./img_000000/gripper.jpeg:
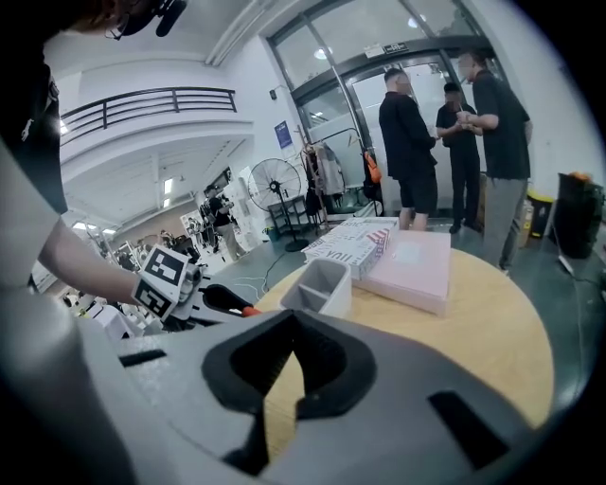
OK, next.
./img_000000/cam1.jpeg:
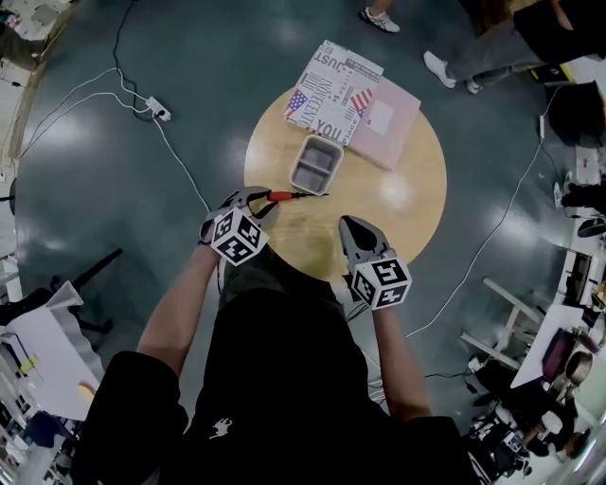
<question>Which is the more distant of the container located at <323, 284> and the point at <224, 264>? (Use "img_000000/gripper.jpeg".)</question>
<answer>point at <224, 264></answer>
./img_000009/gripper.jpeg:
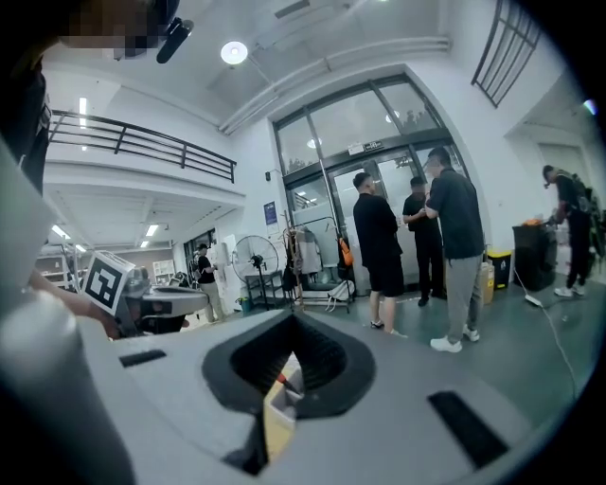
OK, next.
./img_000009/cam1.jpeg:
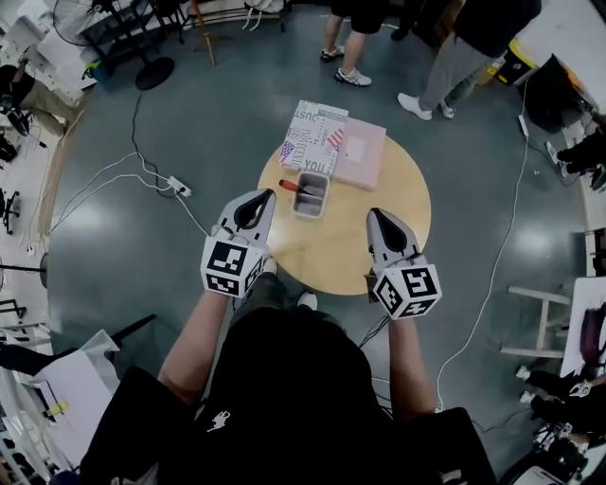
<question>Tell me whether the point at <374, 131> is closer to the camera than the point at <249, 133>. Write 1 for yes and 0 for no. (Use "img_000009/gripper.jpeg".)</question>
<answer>1</answer>
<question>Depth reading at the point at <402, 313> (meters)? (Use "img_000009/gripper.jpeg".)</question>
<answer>1.53</answer>
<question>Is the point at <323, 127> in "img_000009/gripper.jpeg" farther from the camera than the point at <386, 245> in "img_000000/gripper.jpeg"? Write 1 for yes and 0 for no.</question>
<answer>1</answer>
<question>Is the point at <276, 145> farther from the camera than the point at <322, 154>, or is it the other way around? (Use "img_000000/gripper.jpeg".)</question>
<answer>point at <276, 145></answer>
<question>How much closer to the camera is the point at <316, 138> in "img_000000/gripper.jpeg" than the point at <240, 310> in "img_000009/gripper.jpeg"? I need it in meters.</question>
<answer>0.62</answer>
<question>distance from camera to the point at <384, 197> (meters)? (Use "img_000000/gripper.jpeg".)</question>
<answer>2.11</answer>
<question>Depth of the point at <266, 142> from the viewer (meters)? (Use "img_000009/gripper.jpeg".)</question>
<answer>2.86</answer>
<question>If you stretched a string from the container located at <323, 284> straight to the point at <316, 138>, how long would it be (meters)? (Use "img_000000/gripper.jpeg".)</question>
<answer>2.79</answer>
